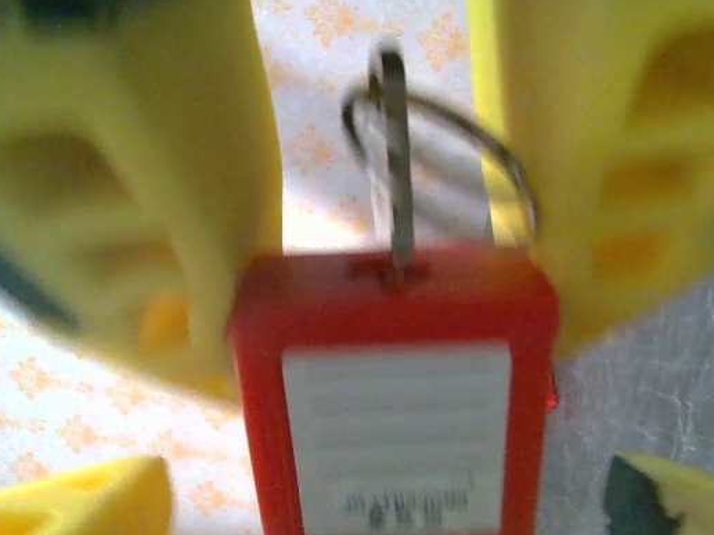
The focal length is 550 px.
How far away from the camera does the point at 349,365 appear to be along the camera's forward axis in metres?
0.064

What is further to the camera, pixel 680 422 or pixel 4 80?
pixel 680 422

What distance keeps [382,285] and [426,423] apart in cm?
1.8

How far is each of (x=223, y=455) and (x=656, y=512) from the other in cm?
74.0

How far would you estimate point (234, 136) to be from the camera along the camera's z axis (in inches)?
2.60

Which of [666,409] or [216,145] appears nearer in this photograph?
[216,145]

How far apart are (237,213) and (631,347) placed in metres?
0.281

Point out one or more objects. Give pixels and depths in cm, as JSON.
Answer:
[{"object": "red padlock", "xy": [389, 419], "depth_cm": 6.7}]

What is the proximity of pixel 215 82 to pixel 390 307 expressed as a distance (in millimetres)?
32

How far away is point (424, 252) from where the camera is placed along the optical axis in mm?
72

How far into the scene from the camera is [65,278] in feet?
0.173

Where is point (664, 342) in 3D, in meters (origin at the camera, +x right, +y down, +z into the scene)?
(0.151, 0.037, 0.260)

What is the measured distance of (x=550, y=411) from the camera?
37.2cm

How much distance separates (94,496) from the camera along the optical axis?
0.077 metres

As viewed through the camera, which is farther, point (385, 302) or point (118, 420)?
point (118, 420)

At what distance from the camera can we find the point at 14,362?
2.321 feet

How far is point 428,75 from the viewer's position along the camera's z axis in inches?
23.82

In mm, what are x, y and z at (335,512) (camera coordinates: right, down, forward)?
(-3, 33, 72)
